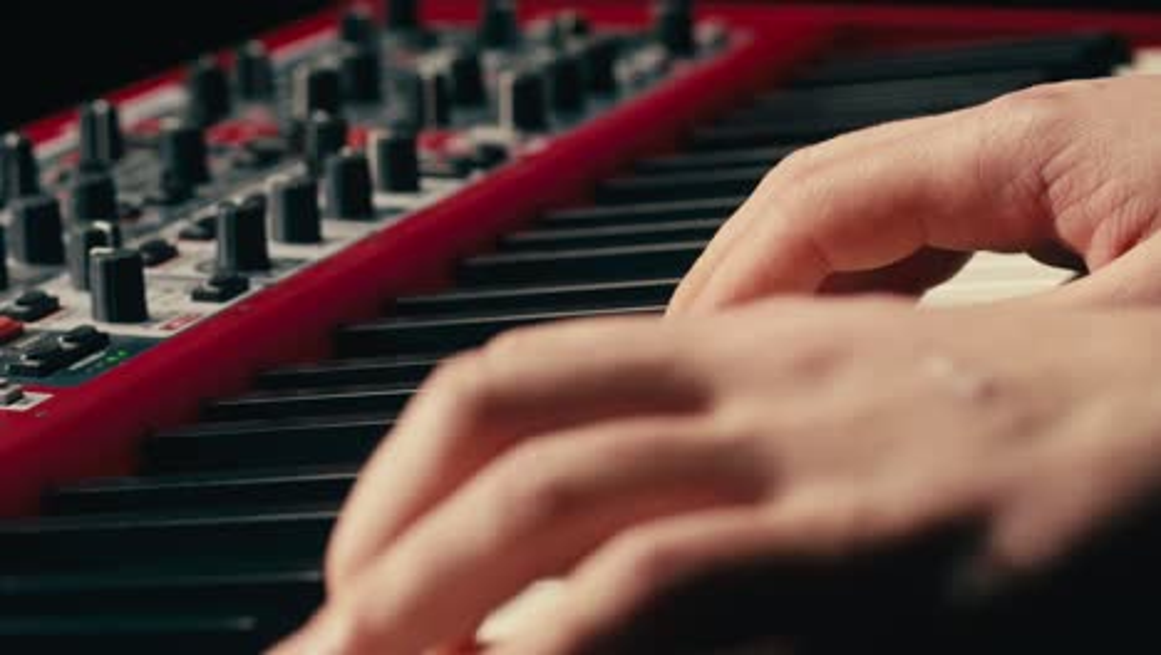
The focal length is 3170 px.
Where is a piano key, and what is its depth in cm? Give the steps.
Position in the image: (981, 60)
Endpoints: (795, 80), (1127, 50)
Span in the image = √((1127 − 795)² + (80 − 50)²) = 333 px
Actual span ≈ 9.4 cm
Depth = focal length × actual span ÷ span in the image = 3170 × 9.4 ÷ 333 = 89.5 cm
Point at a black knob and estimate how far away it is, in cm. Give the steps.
Position in the image: (117, 286)
Endpoints: (110, 249), (125, 321)
Span in the image = √((125 − 110)² + (321 − 249)²) = 74 px
Actual span ≈ 1.5 cm
Depth = focal length × actual span ÷ span in the image = 3170 × 1.5 ÷ 74 = 64.3 cm
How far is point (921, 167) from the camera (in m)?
0.571
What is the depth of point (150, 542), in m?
0.545
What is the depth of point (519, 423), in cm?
45.0
